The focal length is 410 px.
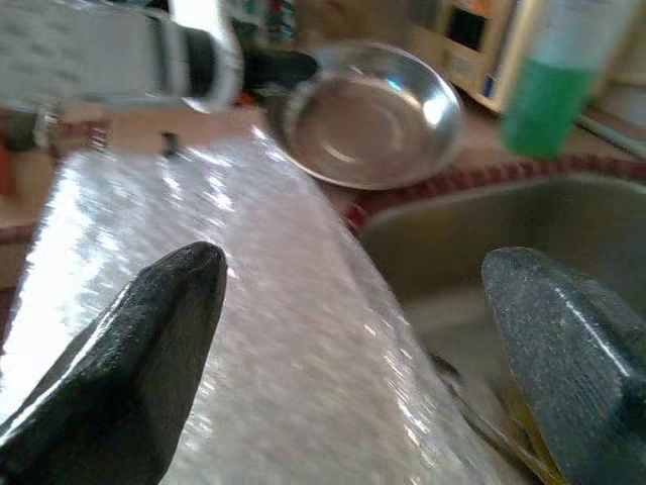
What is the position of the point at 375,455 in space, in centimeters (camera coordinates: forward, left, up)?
(14.7, -1.9, -8.0)

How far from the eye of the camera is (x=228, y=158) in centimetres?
32.7

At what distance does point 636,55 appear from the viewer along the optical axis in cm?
44.0

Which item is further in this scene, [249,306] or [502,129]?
[502,129]

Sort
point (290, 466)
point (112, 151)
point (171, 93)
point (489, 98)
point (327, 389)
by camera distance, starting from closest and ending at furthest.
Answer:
1. point (290, 466)
2. point (327, 389)
3. point (171, 93)
4. point (112, 151)
5. point (489, 98)

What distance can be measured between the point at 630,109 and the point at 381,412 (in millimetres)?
487

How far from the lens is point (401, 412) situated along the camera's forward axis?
159 millimetres

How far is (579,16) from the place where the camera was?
12.34 inches

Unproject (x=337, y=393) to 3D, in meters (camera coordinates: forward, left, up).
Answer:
(0.168, -0.006, -0.065)

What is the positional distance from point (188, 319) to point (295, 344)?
0.117m

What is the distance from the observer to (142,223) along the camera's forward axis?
10.24 inches

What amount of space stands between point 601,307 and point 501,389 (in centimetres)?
34.6

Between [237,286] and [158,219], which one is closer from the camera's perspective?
[237,286]

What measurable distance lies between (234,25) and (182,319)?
10.29 inches

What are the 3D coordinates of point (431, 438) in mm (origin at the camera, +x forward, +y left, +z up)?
(150, -40, -75)

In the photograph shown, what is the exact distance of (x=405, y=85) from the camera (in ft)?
1.314

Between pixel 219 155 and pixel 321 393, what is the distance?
0.226 m

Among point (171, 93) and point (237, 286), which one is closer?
point (237, 286)

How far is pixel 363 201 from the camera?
0.324 metres

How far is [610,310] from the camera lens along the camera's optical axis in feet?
0.220

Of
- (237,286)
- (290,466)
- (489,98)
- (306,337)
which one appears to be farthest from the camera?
(489,98)

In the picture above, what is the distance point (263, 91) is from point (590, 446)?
310 millimetres

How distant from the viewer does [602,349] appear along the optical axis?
0.061m
